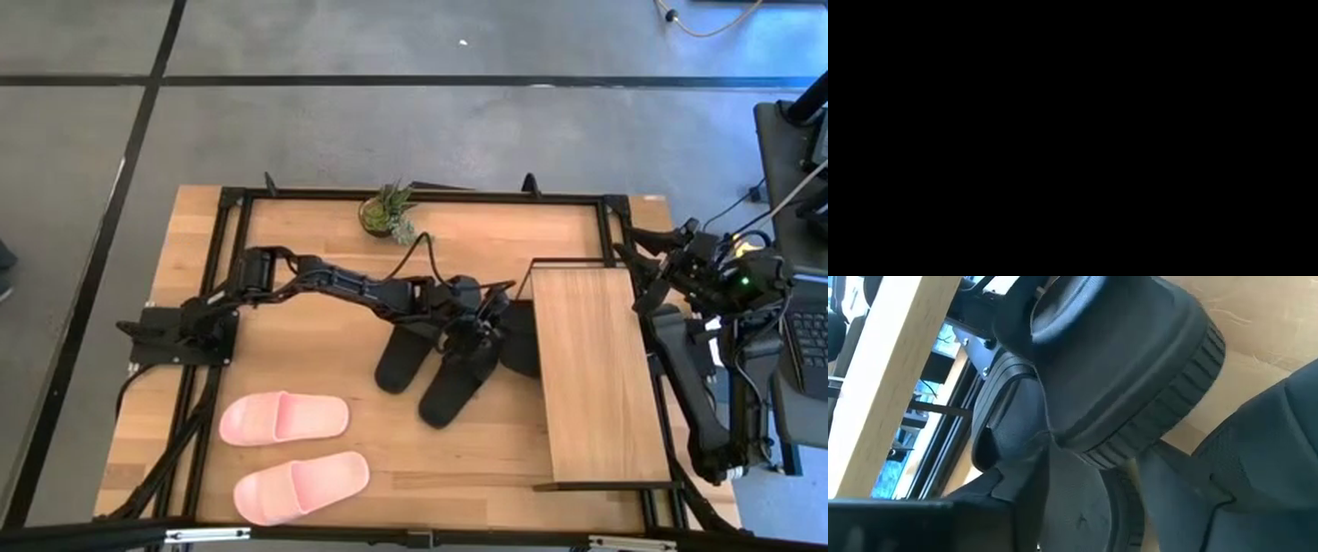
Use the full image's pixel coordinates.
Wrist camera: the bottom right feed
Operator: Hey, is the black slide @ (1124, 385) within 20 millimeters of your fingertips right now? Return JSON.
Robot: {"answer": false}
